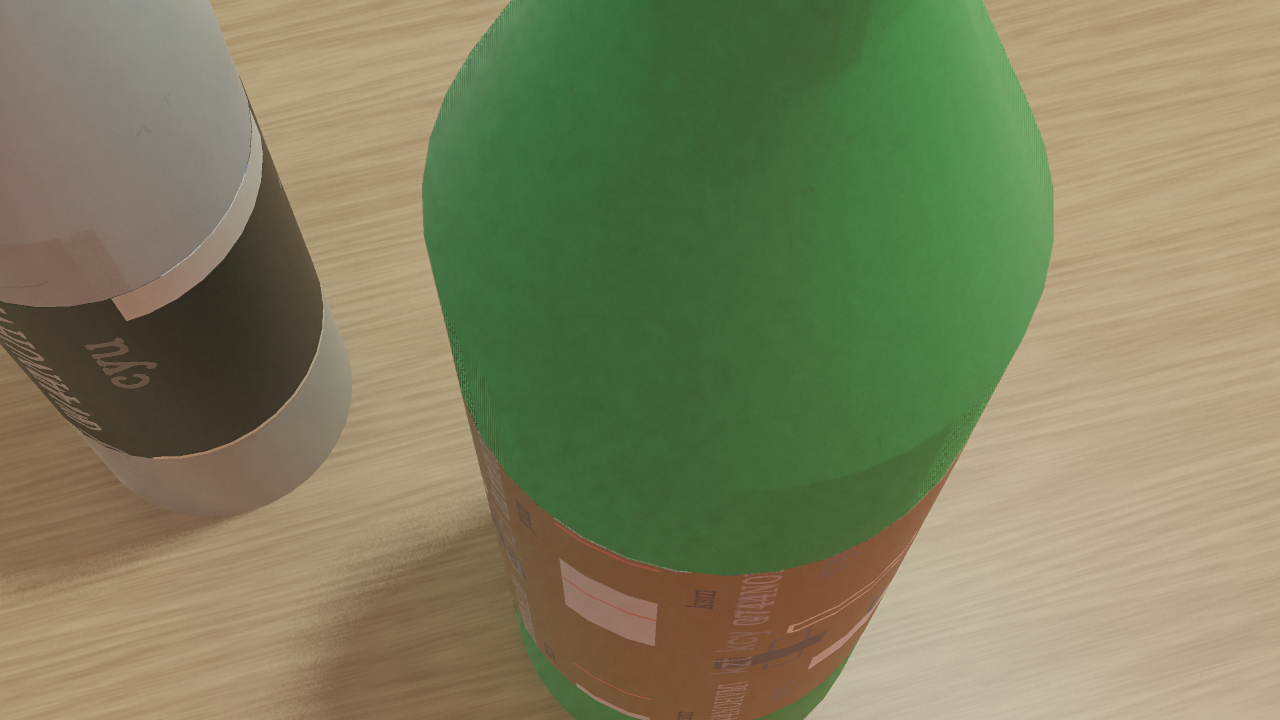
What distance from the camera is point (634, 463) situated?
19.2 cm

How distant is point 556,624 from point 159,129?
0.340ft

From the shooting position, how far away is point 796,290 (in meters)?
0.172

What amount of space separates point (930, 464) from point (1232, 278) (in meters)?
0.227

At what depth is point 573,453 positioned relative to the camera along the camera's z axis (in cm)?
19.7

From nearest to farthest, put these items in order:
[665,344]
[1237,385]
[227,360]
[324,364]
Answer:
[665,344], [227,360], [324,364], [1237,385]

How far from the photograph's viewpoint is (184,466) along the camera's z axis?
352 millimetres

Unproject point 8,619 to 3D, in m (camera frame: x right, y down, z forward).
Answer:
(-0.138, 0.057, 0.375)

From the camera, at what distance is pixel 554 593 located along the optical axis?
27.0 centimetres

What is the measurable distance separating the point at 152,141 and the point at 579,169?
0.359ft

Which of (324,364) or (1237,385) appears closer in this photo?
(324,364)

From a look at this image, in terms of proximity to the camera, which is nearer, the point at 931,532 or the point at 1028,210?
the point at 1028,210

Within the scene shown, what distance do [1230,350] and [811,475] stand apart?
0.791 feet

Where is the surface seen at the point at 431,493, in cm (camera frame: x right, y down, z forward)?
(-4.7, 3.0, 38.7)

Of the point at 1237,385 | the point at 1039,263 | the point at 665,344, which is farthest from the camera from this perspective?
the point at 1237,385

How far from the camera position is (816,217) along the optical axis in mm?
165

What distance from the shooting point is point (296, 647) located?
37.3cm

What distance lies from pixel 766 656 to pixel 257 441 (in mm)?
130

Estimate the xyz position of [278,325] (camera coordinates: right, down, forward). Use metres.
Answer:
(-0.069, -0.007, 0.327)

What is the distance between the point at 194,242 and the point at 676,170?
0.140 m

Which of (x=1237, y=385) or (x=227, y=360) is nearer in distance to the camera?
(x=227, y=360)

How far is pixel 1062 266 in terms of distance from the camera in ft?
1.342

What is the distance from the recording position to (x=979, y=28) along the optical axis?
6.78 inches
